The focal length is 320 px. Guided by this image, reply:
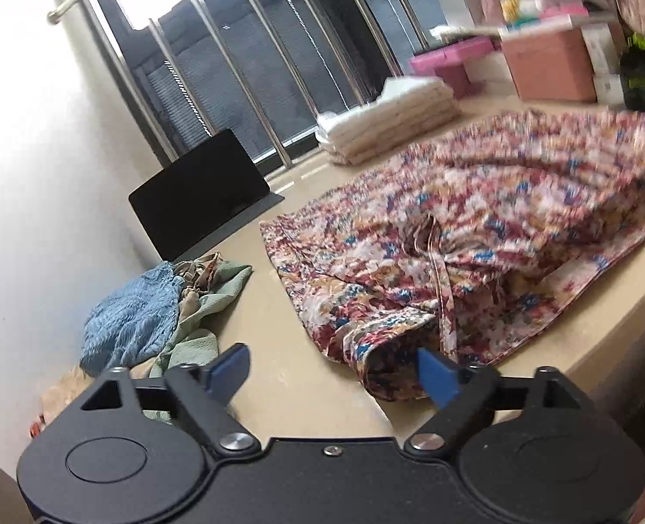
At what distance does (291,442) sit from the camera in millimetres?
60

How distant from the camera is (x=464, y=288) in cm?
15.6

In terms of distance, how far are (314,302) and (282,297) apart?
0.288 ft

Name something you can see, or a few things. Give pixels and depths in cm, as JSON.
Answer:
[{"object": "red floral garment", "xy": [476, 244], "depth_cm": 18.0}, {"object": "beige table", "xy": [298, 387], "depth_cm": 20.0}]

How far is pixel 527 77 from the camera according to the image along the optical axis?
427 millimetres

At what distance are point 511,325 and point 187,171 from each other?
0.693 meters

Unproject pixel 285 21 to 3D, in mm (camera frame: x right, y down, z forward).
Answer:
(-107, -661, 705)

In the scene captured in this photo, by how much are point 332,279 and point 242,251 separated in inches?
10.98

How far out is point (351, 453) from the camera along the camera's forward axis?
0.056 metres

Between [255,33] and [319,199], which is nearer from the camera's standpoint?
[319,199]

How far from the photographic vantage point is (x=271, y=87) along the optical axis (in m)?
0.770

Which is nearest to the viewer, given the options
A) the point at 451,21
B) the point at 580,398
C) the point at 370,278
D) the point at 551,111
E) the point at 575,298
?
the point at 580,398

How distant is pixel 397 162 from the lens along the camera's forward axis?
0.461 m

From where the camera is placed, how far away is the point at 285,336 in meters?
0.252

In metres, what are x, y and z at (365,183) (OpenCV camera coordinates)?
(0.062, -0.114, 0.458)

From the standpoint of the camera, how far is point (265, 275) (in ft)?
1.193

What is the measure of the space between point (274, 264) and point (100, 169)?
1.928 ft

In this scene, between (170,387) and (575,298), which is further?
(575,298)
